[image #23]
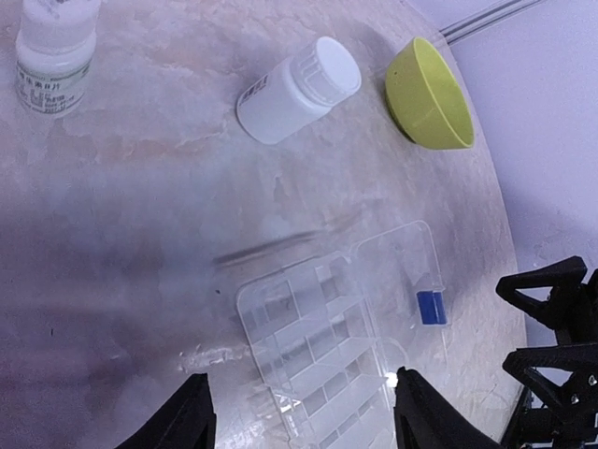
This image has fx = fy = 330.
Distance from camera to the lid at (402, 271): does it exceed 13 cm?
Yes

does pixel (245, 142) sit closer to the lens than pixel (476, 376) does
Yes

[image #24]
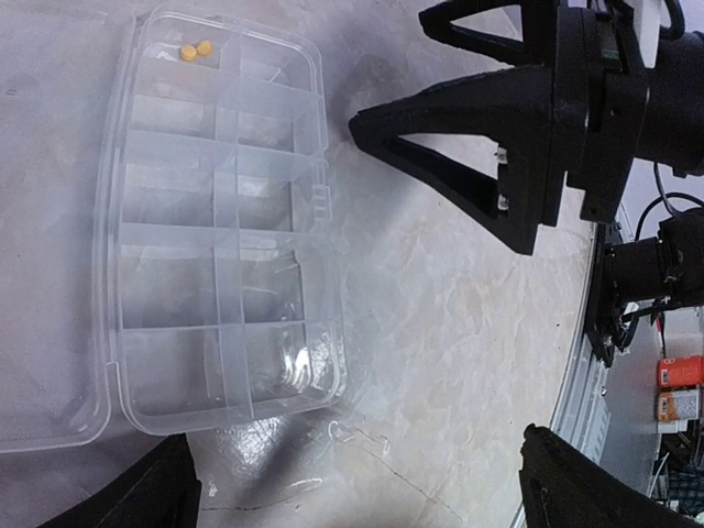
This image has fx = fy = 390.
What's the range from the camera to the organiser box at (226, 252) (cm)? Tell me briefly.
Estimated at 11.7 cm.

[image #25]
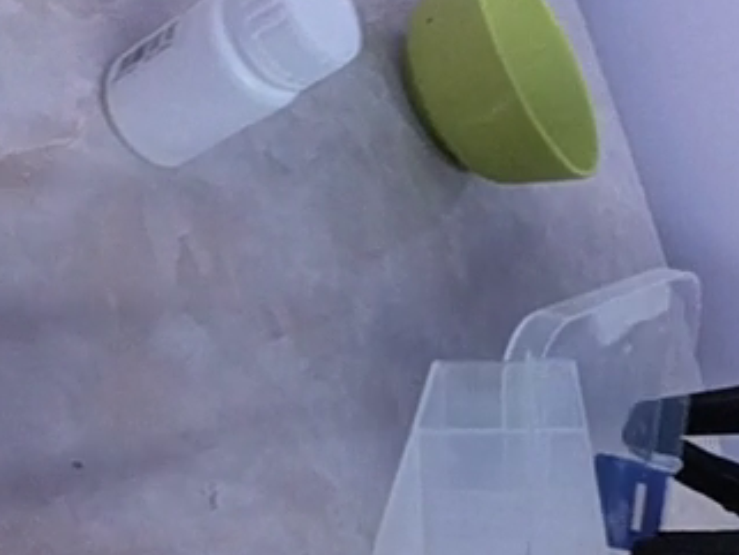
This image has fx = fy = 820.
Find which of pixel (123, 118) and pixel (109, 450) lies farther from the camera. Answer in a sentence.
Pixel (123, 118) is further away.

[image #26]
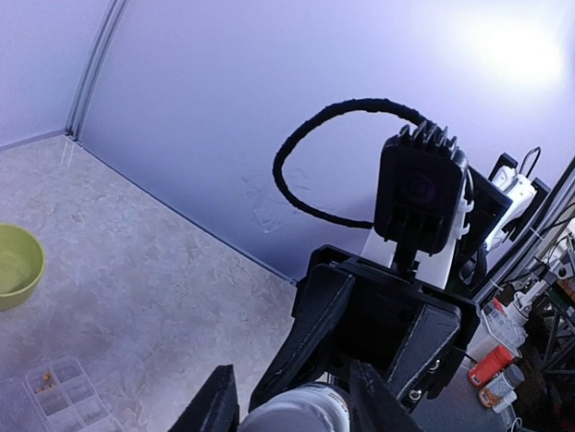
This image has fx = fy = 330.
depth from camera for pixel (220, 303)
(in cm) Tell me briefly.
48.2 cm.

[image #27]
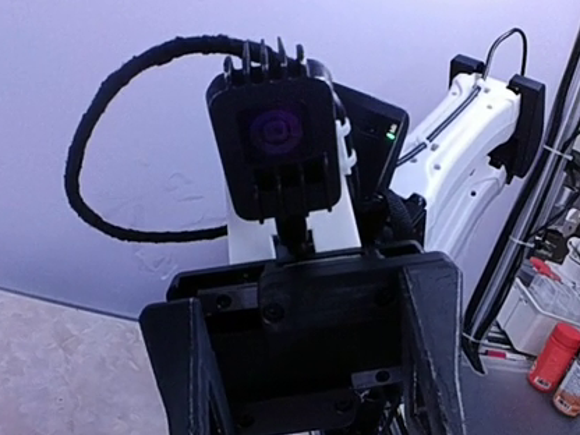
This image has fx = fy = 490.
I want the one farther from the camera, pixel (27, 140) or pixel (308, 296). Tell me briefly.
Looks like pixel (27, 140).

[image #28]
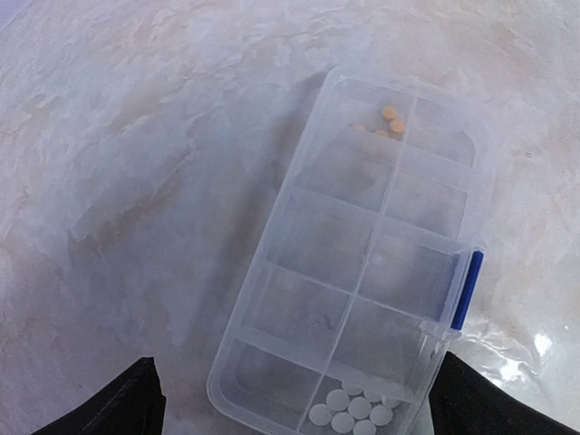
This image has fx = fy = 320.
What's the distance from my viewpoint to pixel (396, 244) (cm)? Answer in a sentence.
Pixel (396, 244) sits about 11.1 cm away.

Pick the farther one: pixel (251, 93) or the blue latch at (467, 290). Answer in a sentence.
The more distant is pixel (251, 93).

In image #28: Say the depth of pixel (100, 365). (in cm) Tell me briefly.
About 11.9 cm.

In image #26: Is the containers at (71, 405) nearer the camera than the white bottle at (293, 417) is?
No

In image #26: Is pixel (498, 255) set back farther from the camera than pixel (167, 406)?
Yes

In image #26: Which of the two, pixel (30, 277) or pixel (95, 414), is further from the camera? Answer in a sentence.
That would be pixel (30, 277).

